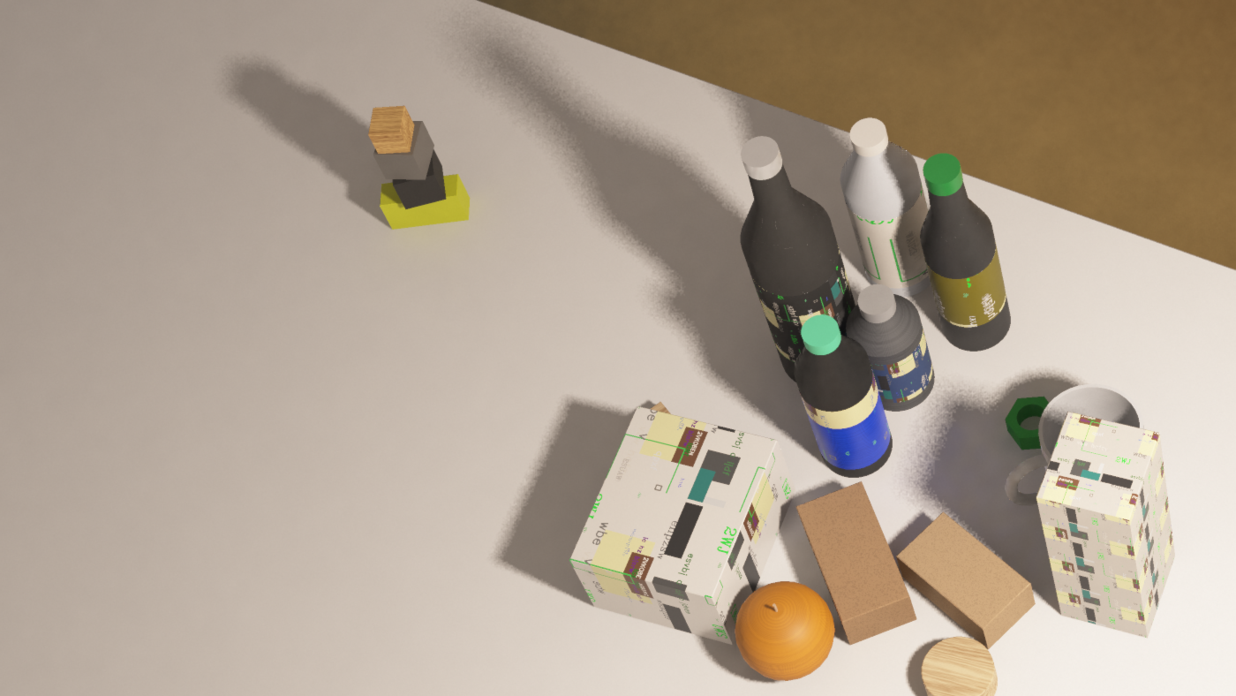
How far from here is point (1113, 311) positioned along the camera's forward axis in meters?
2.28

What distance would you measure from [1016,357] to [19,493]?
0.92 m

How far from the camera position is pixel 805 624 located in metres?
2.11

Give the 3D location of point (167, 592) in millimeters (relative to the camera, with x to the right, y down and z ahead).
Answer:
(-399, 216, 2351)

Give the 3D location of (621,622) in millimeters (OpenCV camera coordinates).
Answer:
(3, 230, 2229)

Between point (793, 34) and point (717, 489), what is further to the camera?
point (793, 34)

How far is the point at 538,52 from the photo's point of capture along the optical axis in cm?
257.8

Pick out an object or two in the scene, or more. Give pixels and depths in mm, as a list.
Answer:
- bottle (962, 261): 2171 mm
- box (1107, 523): 1964 mm

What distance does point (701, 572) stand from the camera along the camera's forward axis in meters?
2.14

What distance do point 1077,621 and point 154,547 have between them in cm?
82.2

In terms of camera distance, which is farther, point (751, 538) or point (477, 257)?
point (477, 257)

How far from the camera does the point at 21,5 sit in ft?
9.11

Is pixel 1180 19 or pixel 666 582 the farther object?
pixel 1180 19

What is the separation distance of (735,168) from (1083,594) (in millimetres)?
571

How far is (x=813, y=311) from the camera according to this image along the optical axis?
7.222 ft

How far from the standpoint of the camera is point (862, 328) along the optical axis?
86.57 inches

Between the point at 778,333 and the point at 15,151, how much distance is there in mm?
873

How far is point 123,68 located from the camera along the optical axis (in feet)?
8.84
